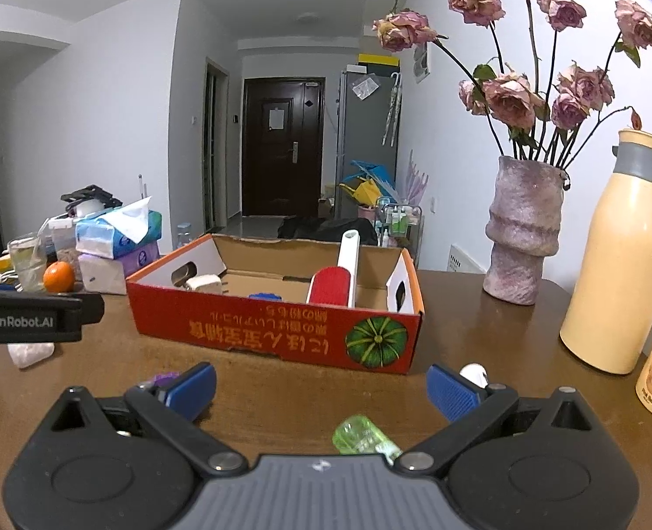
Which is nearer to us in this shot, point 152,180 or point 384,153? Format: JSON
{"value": "point 152,180"}
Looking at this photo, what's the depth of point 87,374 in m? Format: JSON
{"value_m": 0.27}
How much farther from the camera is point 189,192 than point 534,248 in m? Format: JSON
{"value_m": 2.57}
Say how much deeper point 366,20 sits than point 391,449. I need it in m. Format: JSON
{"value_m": 2.71}
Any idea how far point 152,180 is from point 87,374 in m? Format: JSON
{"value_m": 2.68}
